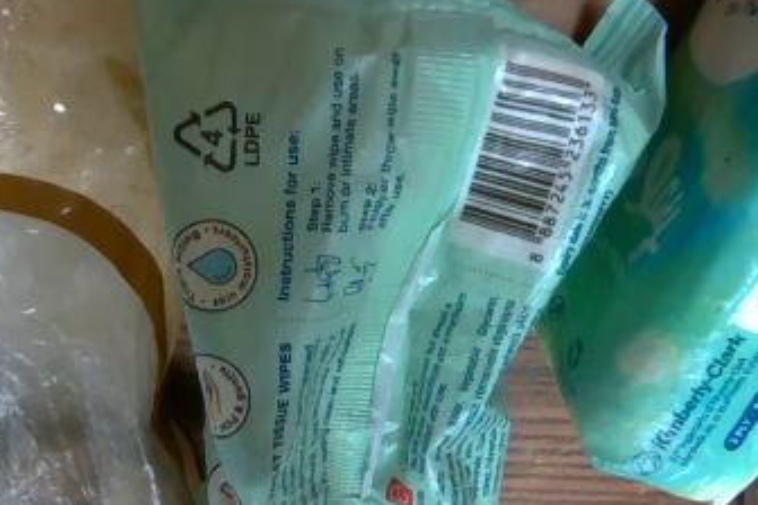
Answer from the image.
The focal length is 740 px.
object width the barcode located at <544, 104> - 14 mm
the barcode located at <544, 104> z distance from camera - 95 mm
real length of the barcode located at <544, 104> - 26 mm
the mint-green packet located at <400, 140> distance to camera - 95 mm
